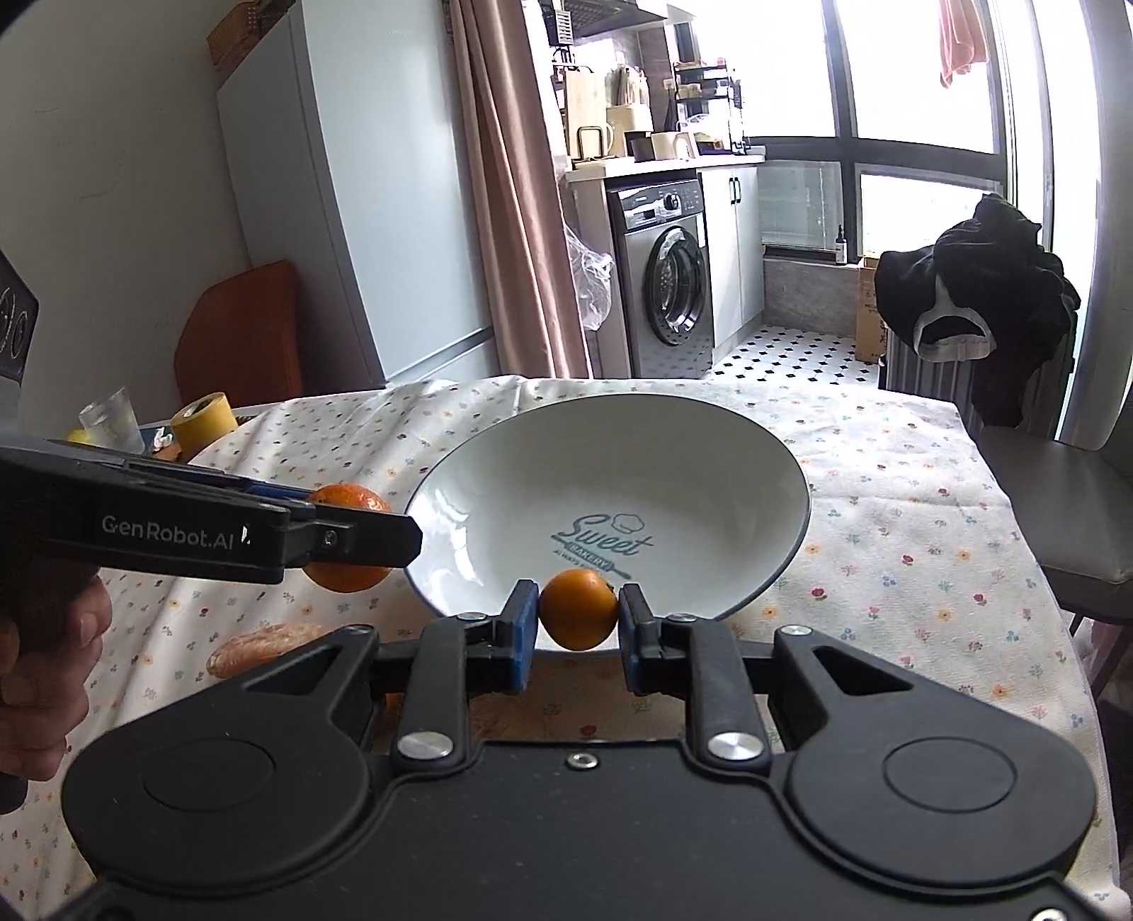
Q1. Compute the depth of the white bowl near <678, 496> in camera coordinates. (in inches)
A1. About 11.7in

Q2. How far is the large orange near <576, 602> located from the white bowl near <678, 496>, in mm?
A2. About 179mm

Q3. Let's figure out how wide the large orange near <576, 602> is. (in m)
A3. About 0.019m

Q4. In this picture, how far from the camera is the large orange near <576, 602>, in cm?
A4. About 12.7cm

